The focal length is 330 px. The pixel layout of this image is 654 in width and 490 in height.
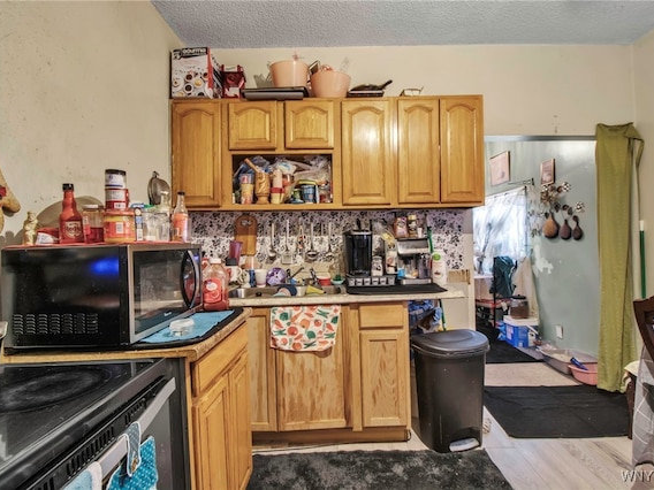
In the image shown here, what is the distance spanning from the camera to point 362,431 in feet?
7.11

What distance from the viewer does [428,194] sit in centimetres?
239

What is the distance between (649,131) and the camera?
8.59ft

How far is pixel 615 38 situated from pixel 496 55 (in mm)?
899

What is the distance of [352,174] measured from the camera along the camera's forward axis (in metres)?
2.38

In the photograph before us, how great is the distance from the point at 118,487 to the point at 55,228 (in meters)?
0.99

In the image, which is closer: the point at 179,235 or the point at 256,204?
the point at 179,235

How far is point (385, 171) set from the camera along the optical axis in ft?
7.79

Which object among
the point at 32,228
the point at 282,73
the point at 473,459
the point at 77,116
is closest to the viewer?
the point at 32,228

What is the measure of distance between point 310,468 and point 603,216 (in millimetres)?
2860

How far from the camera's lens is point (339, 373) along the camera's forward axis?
6.93 ft

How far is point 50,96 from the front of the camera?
1.34 m

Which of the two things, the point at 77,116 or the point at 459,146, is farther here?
the point at 459,146

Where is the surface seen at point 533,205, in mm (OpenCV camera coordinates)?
(2325, -447, 3810)

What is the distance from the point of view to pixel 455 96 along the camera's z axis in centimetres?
237

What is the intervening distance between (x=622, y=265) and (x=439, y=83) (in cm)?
202

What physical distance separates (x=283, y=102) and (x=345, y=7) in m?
0.72

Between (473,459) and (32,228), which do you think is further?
(473,459)

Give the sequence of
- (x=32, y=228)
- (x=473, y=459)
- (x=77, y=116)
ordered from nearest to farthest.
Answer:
(x=32, y=228) → (x=77, y=116) → (x=473, y=459)

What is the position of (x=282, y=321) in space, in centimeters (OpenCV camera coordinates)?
(-28, 48, 208)

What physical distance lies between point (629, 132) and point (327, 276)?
104 inches

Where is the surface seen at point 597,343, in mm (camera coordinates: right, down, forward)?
(2385, 872, 3000)

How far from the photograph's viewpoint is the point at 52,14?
1349mm
